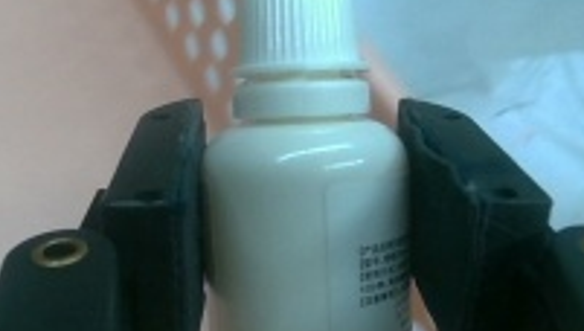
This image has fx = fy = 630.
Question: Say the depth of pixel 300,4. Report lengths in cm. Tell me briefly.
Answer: Looking through the camera, pixel 300,4 is about 8 cm away.

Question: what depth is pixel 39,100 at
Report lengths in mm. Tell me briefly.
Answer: Seen from the camera, pixel 39,100 lies at a depth of 215 mm.

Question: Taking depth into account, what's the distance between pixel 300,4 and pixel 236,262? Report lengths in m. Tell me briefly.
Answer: distance from pixel 300,4 to pixel 236,262 is roughly 0.04 m

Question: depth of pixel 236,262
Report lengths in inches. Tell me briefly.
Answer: In this image, the depth of pixel 236,262 is roughly 4 in.

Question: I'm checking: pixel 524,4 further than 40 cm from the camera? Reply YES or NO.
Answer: NO

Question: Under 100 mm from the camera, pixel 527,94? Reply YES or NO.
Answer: NO

